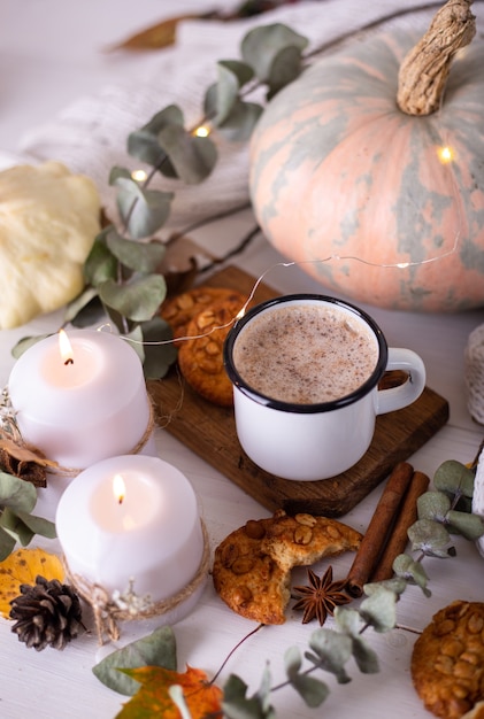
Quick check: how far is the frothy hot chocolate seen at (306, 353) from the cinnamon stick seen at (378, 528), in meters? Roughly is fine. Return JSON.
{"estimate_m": 0.10}

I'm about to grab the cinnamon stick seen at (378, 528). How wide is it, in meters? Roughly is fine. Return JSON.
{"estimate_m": 0.01}

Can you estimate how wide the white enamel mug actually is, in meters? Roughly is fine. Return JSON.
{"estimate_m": 0.09}

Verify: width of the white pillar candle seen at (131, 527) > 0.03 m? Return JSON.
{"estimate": true}

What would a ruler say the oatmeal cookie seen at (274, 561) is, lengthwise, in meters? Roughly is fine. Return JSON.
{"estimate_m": 0.07}

